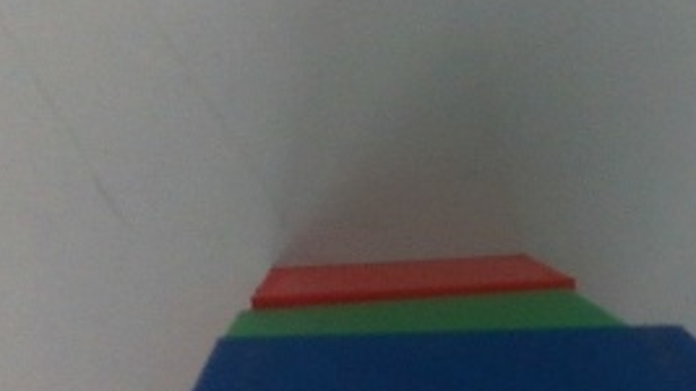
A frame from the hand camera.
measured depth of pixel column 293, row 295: 8in
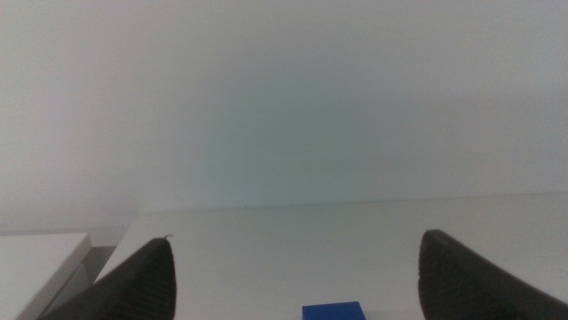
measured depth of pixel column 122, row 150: 24in
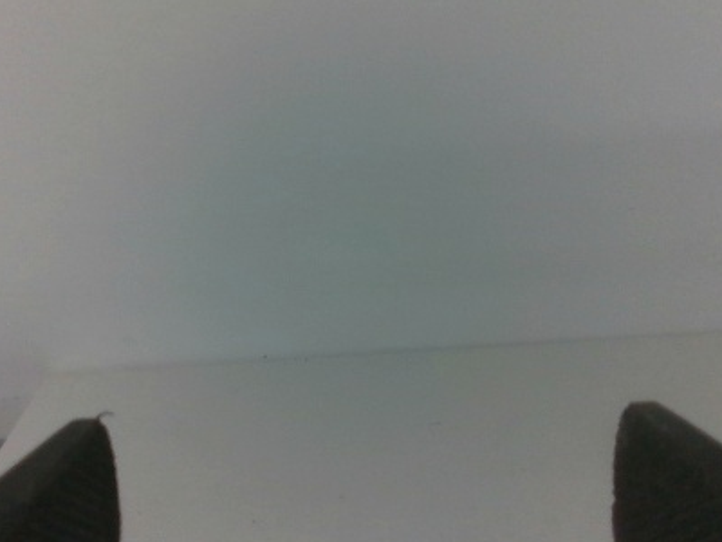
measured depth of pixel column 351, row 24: 22in
